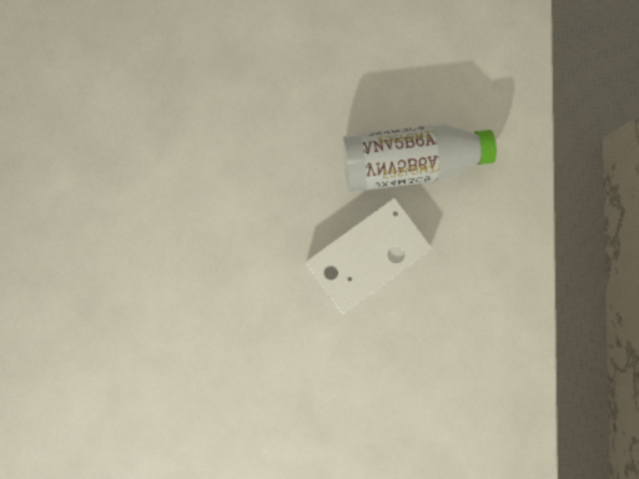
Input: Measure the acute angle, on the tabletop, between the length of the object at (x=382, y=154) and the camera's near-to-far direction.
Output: 83 deg
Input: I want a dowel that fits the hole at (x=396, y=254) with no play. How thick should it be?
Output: 0.6in
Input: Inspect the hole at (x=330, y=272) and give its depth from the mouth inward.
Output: 0.7in
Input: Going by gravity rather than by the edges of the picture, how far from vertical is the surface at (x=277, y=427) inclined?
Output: 90 deg
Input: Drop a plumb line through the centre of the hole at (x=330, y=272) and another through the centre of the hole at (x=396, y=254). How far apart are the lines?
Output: 2.3in
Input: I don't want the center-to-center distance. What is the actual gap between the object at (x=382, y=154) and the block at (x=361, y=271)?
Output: 0.4in
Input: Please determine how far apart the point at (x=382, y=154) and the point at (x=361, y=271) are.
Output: 4.1in
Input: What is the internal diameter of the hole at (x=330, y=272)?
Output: 0.5in
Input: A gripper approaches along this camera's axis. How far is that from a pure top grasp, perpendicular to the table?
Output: 6 deg
